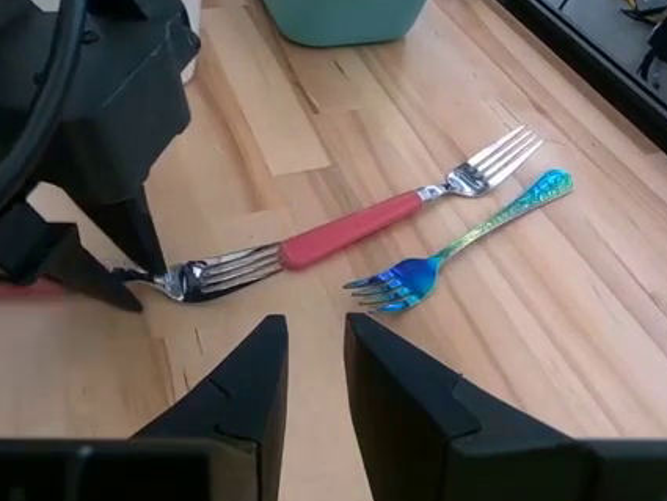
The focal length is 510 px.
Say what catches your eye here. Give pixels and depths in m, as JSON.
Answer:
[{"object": "blue fork", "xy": [463, 245], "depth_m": 0.313}, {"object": "red-handled fork", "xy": [222, 274], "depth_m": 0.270}]

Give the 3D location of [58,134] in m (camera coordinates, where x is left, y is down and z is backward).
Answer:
(0.078, -0.033, -0.135)

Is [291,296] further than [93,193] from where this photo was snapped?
Yes

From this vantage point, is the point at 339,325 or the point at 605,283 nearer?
the point at 339,325

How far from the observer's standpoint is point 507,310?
29.3 centimetres

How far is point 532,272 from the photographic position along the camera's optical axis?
31.3 cm

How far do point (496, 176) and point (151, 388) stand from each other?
0.846ft

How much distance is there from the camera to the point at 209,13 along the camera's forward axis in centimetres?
42.6

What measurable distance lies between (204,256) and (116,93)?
150mm

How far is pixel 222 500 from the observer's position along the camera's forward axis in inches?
1.52

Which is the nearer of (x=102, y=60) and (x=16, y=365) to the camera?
(x=102, y=60)

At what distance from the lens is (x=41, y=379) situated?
0.22 meters

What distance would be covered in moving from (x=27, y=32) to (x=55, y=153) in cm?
4.2

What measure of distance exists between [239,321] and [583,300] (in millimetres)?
196

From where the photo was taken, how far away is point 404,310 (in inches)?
11.03

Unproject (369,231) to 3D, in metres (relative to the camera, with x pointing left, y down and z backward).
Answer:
(-0.020, -0.011, -0.302)

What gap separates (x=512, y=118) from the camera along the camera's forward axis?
0.40 meters

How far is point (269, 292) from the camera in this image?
271mm
